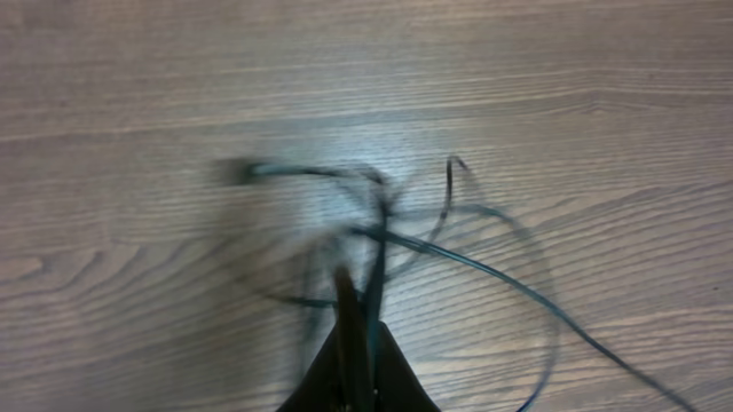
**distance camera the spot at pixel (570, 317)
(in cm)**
33.9cm

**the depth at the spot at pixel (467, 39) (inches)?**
13.5in

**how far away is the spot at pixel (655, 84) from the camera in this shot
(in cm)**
37.5cm

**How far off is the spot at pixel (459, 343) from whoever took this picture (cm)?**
31.9cm

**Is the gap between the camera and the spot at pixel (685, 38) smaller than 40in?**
Yes

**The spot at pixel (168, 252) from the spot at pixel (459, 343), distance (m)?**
0.249m

